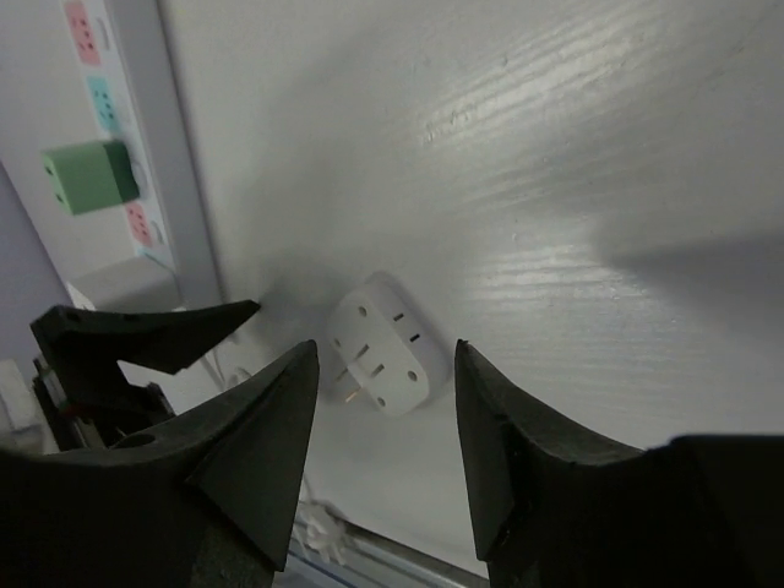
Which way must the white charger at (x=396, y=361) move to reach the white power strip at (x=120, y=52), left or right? left
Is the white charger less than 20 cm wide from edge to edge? yep
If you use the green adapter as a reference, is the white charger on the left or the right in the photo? right
